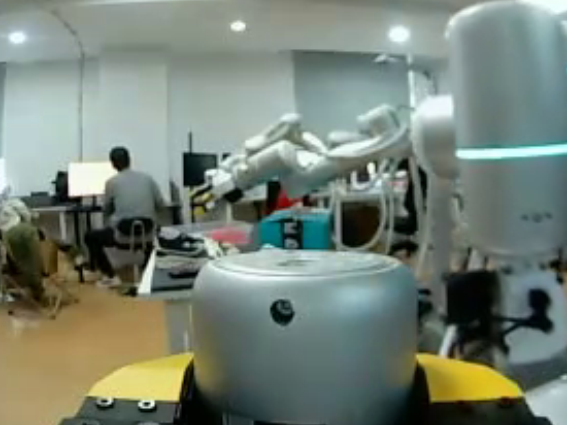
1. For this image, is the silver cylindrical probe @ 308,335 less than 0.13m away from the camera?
Yes.
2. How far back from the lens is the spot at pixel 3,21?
Its depth is about 3.14m.
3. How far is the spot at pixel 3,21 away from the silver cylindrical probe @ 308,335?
Somewhere around 4.39m.
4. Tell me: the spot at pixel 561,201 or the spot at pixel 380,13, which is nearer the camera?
The spot at pixel 561,201 is closest.
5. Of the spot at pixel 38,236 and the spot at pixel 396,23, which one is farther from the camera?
The spot at pixel 396,23 is farther.
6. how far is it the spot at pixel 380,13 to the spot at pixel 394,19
About 0.26m, straight-line.
